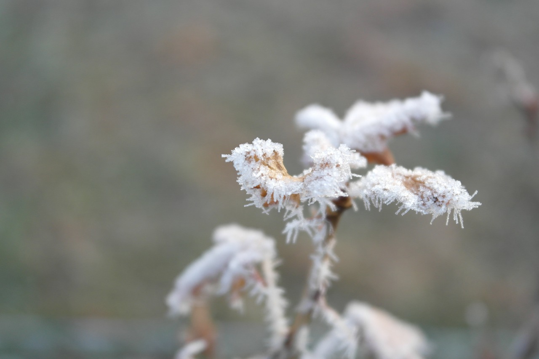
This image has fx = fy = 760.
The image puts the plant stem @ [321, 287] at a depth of 17 centimeters.
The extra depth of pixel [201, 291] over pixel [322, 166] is 6 centimeters.
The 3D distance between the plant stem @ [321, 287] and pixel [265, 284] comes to 2 centimeters.
